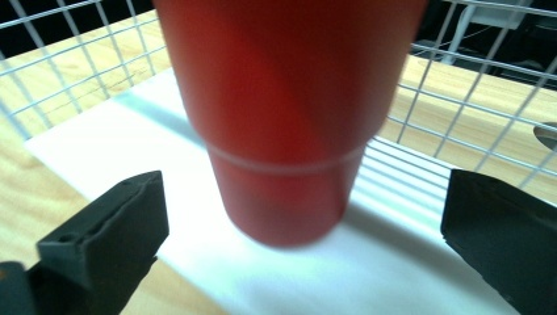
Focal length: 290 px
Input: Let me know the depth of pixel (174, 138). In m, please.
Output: 0.225 metres
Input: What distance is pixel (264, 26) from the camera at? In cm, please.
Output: 6.9 centimetres
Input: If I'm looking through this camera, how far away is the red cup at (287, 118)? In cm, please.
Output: 8.8 centimetres
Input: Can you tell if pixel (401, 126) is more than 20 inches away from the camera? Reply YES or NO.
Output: NO
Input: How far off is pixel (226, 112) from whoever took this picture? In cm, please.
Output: 9.1 centimetres
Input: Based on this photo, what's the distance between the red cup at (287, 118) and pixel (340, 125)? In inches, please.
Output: 0.7 inches
